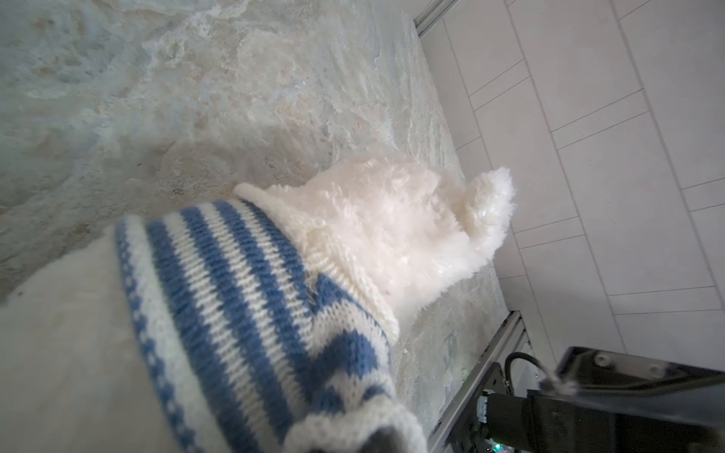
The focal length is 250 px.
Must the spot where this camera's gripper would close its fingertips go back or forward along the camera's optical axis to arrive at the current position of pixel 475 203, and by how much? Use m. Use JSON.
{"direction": "forward", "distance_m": 0.035}

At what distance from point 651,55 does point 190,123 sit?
713mm

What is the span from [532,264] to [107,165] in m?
0.746

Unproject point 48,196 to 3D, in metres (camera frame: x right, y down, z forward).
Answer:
(-0.183, -0.026, 0.154)

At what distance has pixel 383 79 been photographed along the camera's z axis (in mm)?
456

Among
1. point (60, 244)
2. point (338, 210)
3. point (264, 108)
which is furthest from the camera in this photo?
point (264, 108)

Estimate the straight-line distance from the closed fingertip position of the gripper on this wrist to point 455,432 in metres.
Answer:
0.353

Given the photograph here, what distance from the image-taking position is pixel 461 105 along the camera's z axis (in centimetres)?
64.6

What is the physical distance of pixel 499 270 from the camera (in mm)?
653

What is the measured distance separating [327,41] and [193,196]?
0.311 metres

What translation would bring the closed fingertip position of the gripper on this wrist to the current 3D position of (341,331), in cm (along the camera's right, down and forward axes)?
(-0.2, -2.5, -1.7)

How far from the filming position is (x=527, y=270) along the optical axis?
2.003ft

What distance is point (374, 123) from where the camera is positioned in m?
0.405

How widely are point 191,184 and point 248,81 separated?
13.0 cm

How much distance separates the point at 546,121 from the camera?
54.0cm

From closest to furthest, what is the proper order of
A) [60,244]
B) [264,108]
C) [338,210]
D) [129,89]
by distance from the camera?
[338,210] → [60,244] → [129,89] → [264,108]

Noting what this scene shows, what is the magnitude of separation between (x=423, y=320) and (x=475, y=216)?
10.75 inches

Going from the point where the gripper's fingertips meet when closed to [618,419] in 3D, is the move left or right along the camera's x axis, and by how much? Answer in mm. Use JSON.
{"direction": "right", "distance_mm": 158}

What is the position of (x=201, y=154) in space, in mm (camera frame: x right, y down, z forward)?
(-128, -70, 218)

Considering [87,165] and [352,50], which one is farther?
[352,50]

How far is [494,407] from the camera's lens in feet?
1.237

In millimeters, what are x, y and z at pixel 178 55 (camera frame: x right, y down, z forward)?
(-152, -155, 225)

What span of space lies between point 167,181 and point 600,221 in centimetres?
71.9

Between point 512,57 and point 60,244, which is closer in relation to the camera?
point 60,244

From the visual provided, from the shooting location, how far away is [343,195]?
11.3cm

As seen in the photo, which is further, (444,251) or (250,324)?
(444,251)

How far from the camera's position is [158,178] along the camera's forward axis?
19.3 cm
